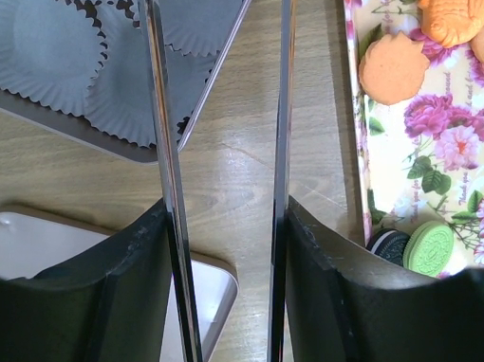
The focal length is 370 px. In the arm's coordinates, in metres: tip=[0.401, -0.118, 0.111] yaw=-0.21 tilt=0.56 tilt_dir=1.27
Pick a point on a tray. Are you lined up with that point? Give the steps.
Tray: pixel (456, 118)
Going straight down, the gripper lands at: (219, 138)
Offset right in the picture ≈ 0.157 m
Offset up in the picture ≈ 0.011 m
Picture right, in the arm's axes = (cos(yaw), sin(yaw)) = (cos(-0.21), sin(-0.21)) = (0.978, -0.208)
Picture up, in the arm's axes = (-sin(yaw), cos(yaw)) = (0.208, 0.978)
Move = offset right · picture right + offset up · picture up = 0.157 · (0.978, -0.208) + 0.011 · (0.208, 0.978) = (0.156, -0.022) m
New position = tip + move = (0.401, -0.118) + (0.156, -0.022) = (0.557, -0.140) m
Length of the move = √(0.156² + (-0.022)²) = 0.158 m
Lined up (within 0.02 m)? 0.158 ≥ 0.02, so no
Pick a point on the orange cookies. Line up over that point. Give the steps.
Orange cookies: pixel (394, 69)
Going straight down, the gripper lands at: (219, 138)
Offset right in the picture ≈ 0.103 m
Offset up in the picture ≈ 0.044 m
Picture right, in the arm's axes = (cos(yaw), sin(yaw)) = (cos(-0.21), sin(-0.21)) = (0.978, -0.208)
Picture up, in the arm's axes = (-sin(yaw), cos(yaw)) = (0.208, 0.978)
Move = offset right · picture right + offset up · picture up = 0.103 · (0.978, -0.208) + 0.044 · (0.208, 0.978) = (0.110, 0.022) m
New position = tip + move = (0.401, -0.118) + (0.110, 0.022) = (0.511, -0.096) m
Length of the move = √(0.110² + 0.022²) = 0.112 m
Lined up to begin with (within 0.02 m)? 0.112 ≥ 0.02, so no
